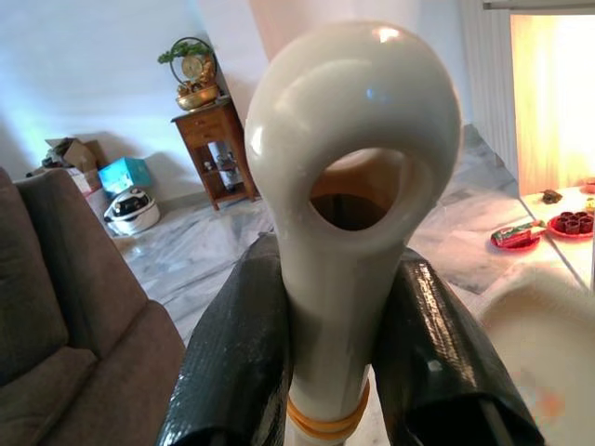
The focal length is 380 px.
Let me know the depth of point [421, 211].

Approximately 6.3 cm.

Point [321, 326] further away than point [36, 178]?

no

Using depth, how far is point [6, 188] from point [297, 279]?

Looks like 83.8 cm.

